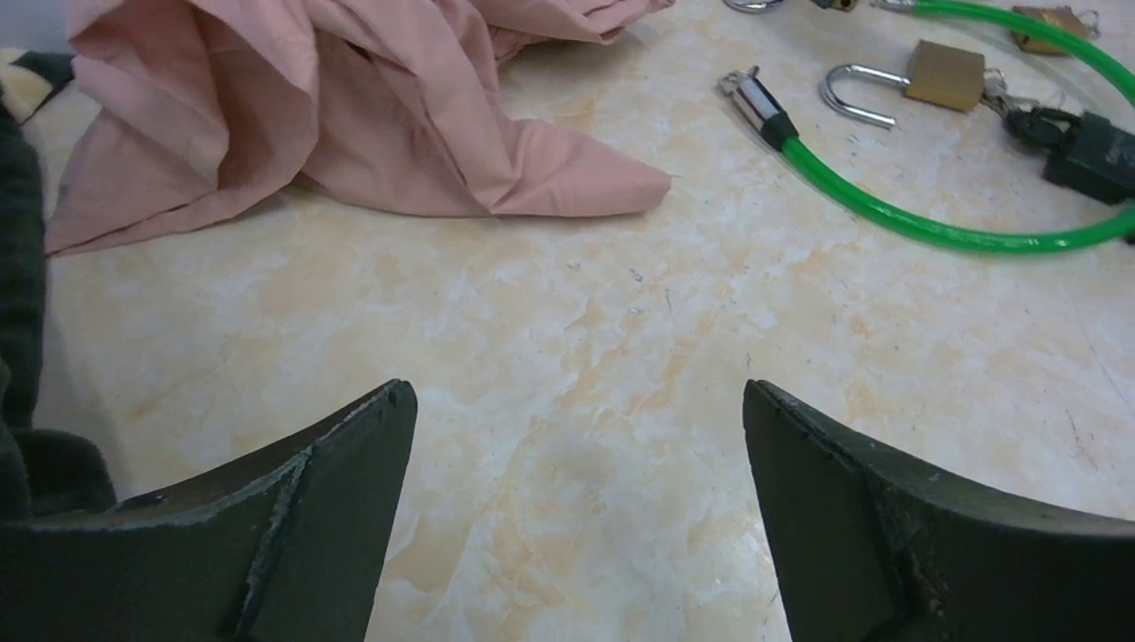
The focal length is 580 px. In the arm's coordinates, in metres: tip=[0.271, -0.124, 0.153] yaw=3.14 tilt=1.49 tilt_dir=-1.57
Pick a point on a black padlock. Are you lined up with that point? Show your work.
Black padlock: at (1090, 166)
Where the gripper would land if lowered vertically: (584, 540)
Offset right in the image ≈ 0.334 m
Offset up in the image ≈ 0.231 m
Image right, in the arm's axes = (cos(yaw), sin(yaw)) = (cos(3.14), sin(3.14)) = (-1.000, 0.002)
Image up, in the arm's axes = (-sin(yaw), cos(yaw)) = (-0.002, -1.000)
Move = offset right × image right + offset up × image up = 0.334 × (-1.000, 0.002) + 0.231 × (-0.002, -1.000) = (-0.334, -0.230) m
Goal = tip + move = (0.271, -0.124) + (-0.334, -0.230) = (-0.063, -0.354) m
Distance to move = √((-0.334)² + (-0.230)²) = 0.406 m
Lined up (within 0.02 m)? 0.406 ≥ 0.02, so no
